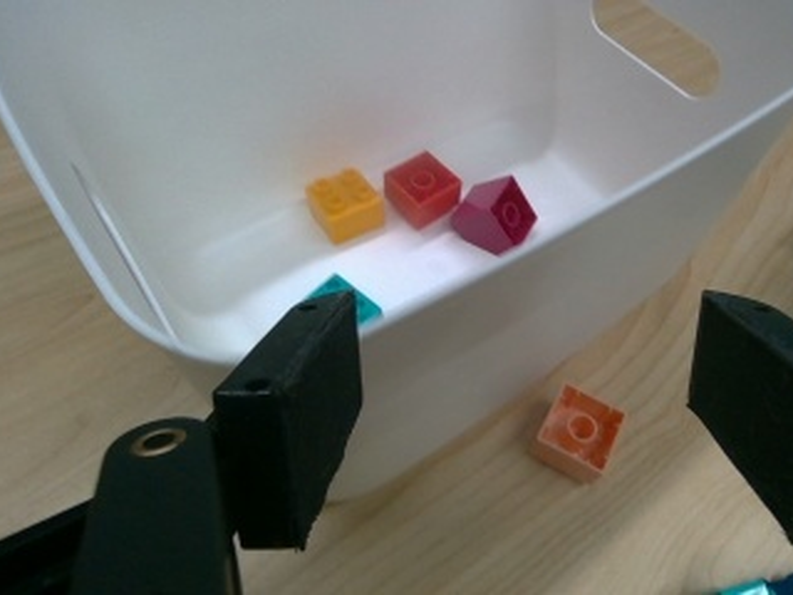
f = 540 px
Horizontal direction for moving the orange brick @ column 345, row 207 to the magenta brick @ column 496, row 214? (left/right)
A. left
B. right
B.
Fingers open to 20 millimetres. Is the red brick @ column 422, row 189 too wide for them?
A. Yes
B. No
A.
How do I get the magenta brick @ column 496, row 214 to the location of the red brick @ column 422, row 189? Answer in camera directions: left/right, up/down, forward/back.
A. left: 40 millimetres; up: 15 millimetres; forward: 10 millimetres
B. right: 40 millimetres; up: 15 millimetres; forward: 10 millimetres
A.
